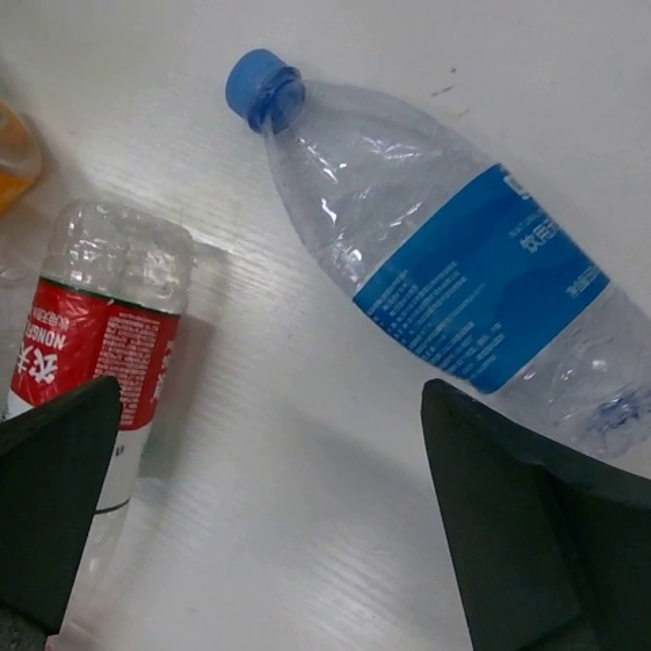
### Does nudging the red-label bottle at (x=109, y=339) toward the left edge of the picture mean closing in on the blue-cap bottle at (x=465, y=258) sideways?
no

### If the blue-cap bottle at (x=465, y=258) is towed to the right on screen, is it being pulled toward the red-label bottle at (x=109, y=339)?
no

